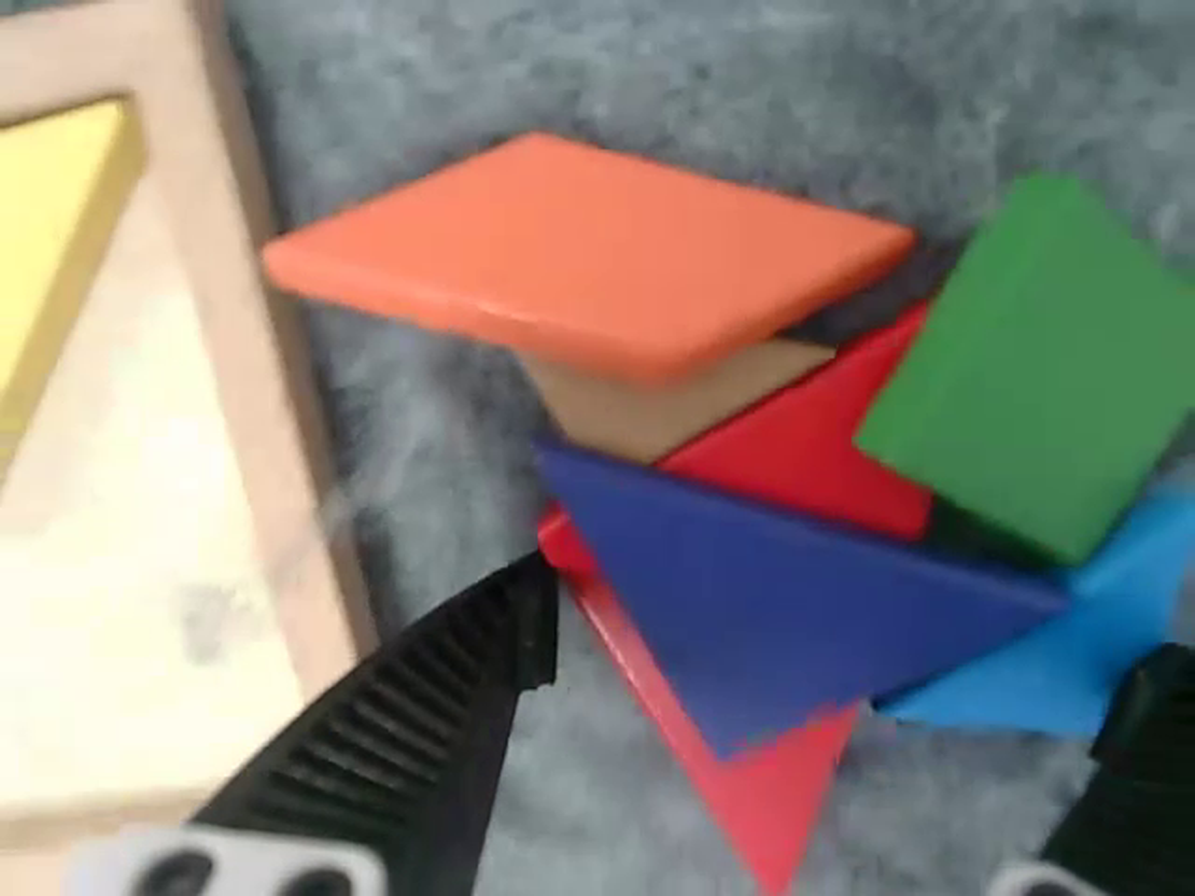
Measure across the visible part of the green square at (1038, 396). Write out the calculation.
Actual span ≈ 3.5 cm
Edge pixels: (969, 508), (1136, 240)
Apparent span = √((1136 - 969)² + (508 - 240)²) = 316 px
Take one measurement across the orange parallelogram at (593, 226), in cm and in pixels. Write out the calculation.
Actual span ≈ 2.7 cm
Edge pixels: (559, 362), (613, 152)
Apparent span = √((613 - 559)² + (362 - 152)²) = 217 px
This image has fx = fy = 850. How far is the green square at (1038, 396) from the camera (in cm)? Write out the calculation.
Depth = focal length · actual span / apparent span = 850 · 3.5 / 316 = 9.4 cm
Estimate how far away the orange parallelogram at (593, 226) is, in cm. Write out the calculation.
Depth = focal length · actual span / apparent span = 850 · 2.7 / 217 = 10.6 cm
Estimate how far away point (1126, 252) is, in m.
0.10
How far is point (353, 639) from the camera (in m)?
0.12
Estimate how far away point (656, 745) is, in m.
0.13
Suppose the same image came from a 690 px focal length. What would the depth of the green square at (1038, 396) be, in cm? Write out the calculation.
Depth = focal length · actual span / apparent span = 690 · 3.5 / 316 = 7.6 cm
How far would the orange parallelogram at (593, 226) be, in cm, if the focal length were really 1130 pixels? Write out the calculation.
Depth = focal length · actual span / apparent span = 1130 · 2.7 / 217 = 14.1 cm
